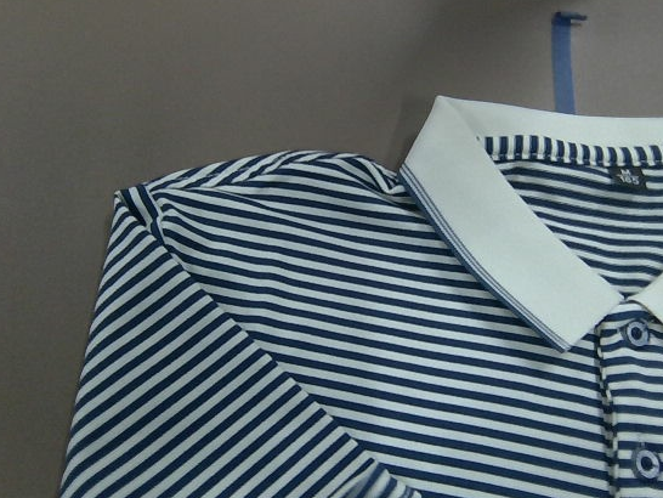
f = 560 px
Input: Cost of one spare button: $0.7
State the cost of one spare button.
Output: $0.7
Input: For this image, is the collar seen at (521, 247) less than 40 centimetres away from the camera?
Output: yep
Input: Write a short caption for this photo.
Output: Navy and white striped shirt laid flat
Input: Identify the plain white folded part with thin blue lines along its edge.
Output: It is the collar of the shirt.
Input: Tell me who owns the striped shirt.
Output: I can't tell who owns the shirt from this photo.
